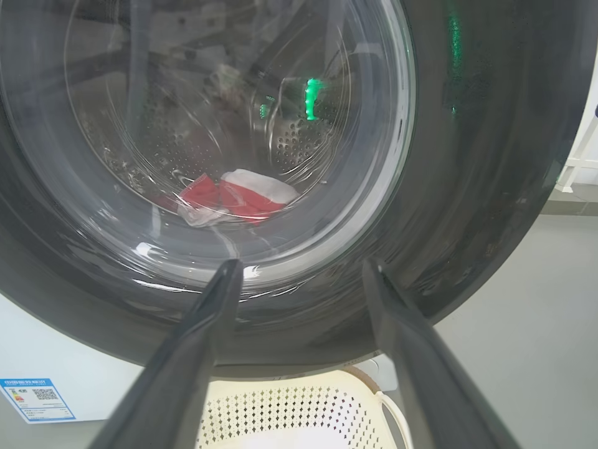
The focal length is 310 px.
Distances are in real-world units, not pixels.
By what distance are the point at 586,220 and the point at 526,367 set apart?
119.0cm

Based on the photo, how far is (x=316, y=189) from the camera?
36.3cm

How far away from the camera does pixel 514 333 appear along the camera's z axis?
719mm

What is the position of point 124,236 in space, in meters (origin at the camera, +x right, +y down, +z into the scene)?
(-0.185, 0.013, 0.322)

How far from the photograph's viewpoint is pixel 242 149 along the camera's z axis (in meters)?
0.364

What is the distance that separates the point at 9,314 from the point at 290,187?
349 millimetres

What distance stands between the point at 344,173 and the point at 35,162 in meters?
0.294

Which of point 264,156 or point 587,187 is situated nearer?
point 264,156

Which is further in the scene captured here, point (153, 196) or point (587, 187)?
point (587, 187)

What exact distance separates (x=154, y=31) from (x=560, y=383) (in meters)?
0.919

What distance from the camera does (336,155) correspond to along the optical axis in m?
0.336

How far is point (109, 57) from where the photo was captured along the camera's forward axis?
279mm

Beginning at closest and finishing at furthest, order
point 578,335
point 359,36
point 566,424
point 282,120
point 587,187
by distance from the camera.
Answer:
1. point 359,36
2. point 282,120
3. point 566,424
4. point 578,335
5. point 587,187

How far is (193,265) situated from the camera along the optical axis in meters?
0.334

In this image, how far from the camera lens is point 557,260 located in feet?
3.438

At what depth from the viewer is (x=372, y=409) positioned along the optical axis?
0.403 m

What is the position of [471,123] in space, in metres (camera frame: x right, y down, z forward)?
(0.136, -0.079, 0.236)

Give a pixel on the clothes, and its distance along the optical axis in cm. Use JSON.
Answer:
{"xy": [235, 197], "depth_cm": 38.7}
